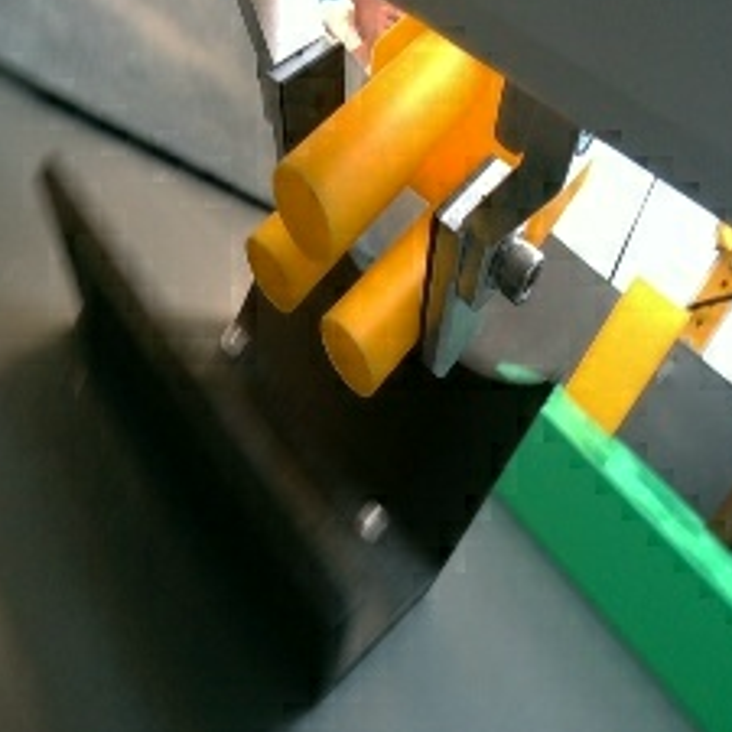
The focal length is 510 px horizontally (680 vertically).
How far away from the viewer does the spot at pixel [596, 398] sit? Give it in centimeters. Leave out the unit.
45.1
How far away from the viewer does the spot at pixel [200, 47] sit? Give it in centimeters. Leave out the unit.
39.7
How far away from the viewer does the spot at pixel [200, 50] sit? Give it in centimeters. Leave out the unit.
39.7
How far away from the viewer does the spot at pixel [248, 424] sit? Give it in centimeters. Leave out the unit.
17.1
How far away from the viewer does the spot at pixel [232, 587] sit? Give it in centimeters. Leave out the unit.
12.7
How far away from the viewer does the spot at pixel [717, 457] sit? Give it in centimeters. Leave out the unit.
50.8
